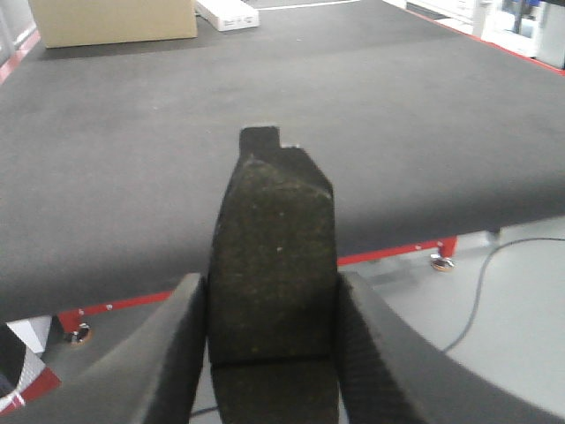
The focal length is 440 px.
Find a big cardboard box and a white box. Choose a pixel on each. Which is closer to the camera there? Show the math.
Big cardboard box: at (67, 22), depth ~ 127.8 cm
White box: at (228, 15), depth ~ 142.0 cm
Compare the depths: 127.8 < 142.0
Closer: big cardboard box
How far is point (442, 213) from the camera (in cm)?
61.1
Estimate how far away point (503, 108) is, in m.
0.83
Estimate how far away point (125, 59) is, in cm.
119.7
